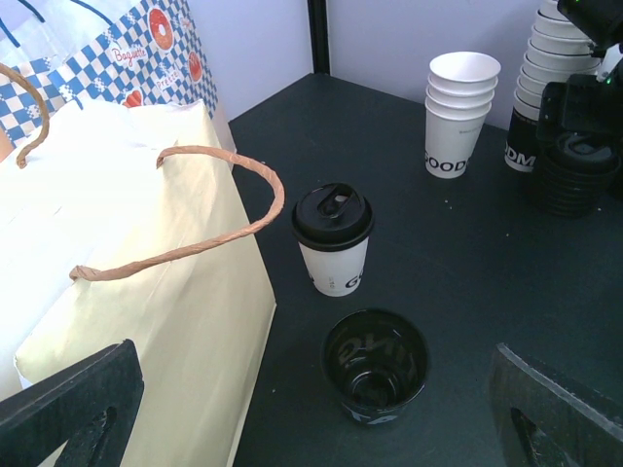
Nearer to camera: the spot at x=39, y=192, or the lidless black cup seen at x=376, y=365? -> the spot at x=39, y=192
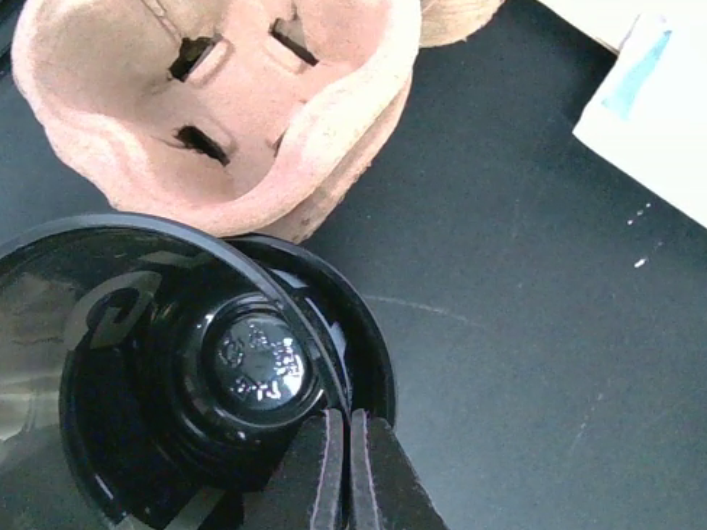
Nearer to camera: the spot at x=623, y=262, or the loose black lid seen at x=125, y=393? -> the loose black lid seen at x=125, y=393
